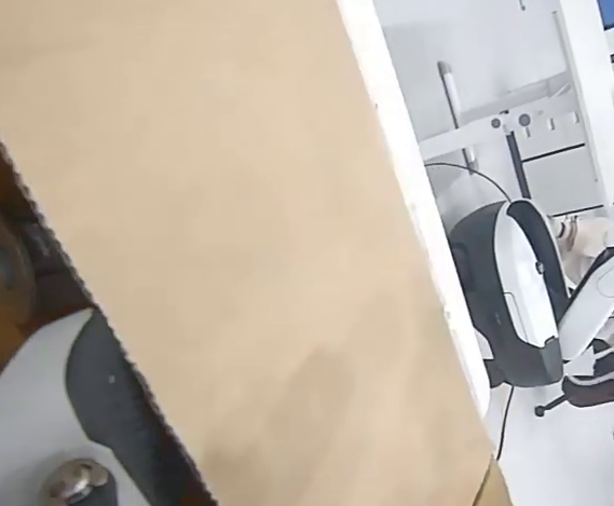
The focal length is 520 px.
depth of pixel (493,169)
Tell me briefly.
The depth of pixel (493,169) is 259.9 cm.

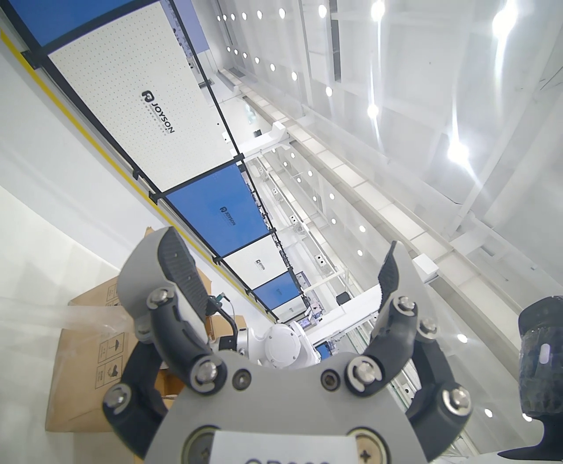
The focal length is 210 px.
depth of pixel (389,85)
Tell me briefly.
The depth of pixel (389,85) is 427.7 cm.

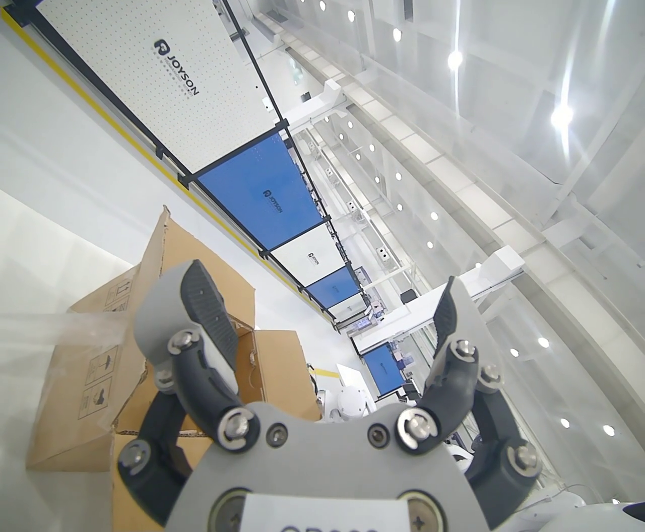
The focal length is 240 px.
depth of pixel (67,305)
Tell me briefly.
The depth of pixel (67,305) is 36.2 cm.

